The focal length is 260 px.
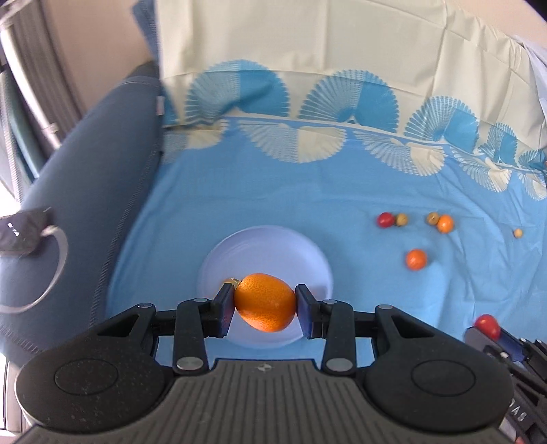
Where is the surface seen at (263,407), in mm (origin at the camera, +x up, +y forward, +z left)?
(-39, 46, 1)

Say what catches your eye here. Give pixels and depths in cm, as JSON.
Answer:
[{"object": "orange fruit", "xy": [266, 301], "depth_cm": 12.5}, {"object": "pale plate", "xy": [308, 254], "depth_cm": 40.2}, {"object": "blue cloth", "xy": [274, 195], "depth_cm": 48.8}]

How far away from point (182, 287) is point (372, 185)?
42.1 cm

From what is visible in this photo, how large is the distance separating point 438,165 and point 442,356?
655mm

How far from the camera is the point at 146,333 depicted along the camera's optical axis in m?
0.07

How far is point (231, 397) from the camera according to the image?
0.05 meters

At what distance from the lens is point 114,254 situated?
15.30 inches

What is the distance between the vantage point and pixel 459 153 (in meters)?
0.55

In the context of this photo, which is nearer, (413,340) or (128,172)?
(413,340)

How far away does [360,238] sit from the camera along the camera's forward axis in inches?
17.12

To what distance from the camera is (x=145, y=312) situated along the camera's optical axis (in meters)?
0.09

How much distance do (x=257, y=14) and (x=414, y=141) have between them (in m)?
0.51

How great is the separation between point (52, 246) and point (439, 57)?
88.3 centimetres

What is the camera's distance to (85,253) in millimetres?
313

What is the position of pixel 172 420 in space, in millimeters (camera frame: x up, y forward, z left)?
(-40, 39, 20)

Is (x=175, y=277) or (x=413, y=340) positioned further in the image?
(x=175, y=277)

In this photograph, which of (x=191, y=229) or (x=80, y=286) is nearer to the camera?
(x=80, y=286)

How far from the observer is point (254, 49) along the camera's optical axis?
1.542 ft
